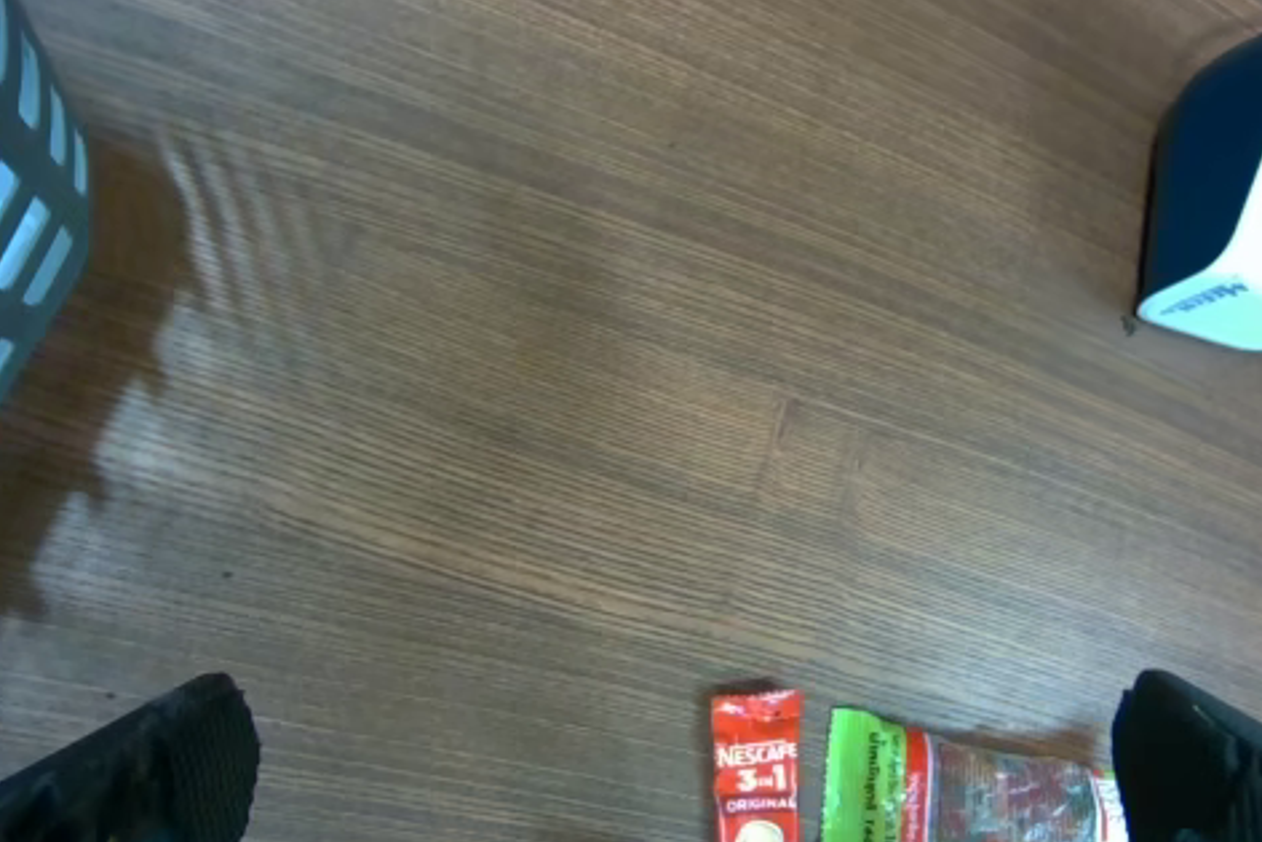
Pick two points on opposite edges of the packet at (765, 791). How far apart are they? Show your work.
Actual size ~ 3.0 cm
Edges: (715, 791), (795, 791)
Size in pixels = 795 - 715 = 80 px
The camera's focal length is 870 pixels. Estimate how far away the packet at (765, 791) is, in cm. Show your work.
Depth = focal length * actual size / size in pixels = 870 * 3.0 / 80 = 32.6 cm
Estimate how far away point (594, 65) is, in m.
0.32
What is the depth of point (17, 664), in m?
0.25
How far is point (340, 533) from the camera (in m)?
0.28
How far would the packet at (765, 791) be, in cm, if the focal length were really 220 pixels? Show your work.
Depth = focal length * actual size / size in pixels = 220 * 3.0 / 80 = 8.2 cm
